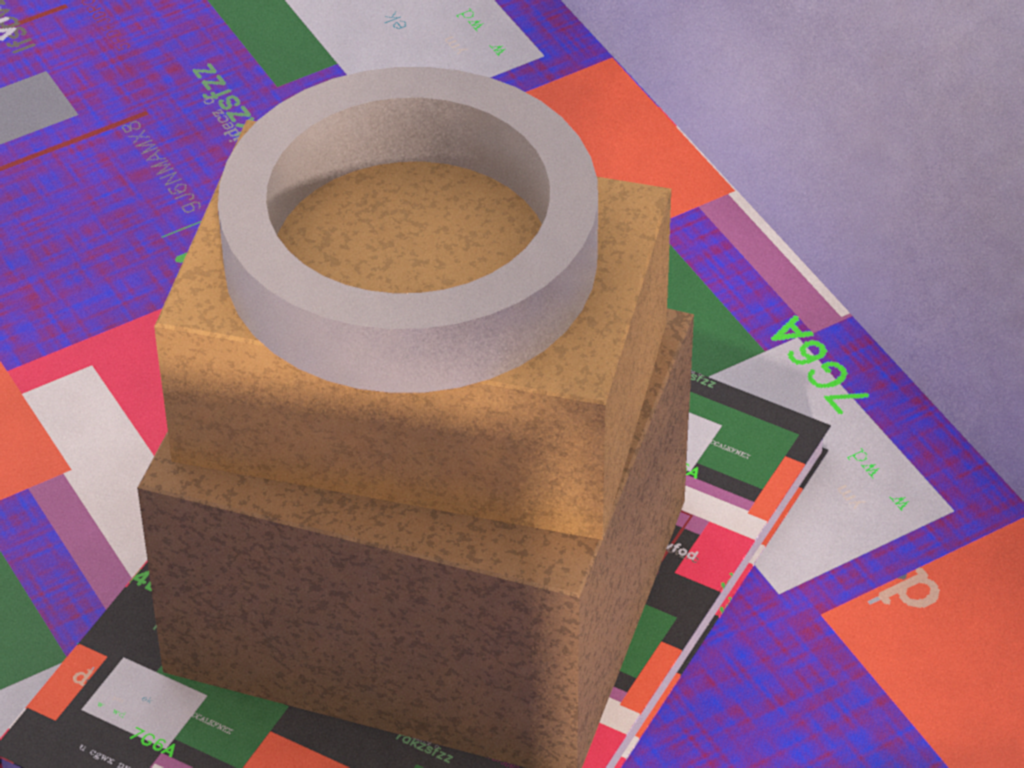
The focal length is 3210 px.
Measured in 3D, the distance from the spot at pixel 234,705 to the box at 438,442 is 130 millimeters.
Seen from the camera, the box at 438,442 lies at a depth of 864 millimeters.
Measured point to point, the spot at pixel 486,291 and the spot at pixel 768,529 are 206 millimeters apart.
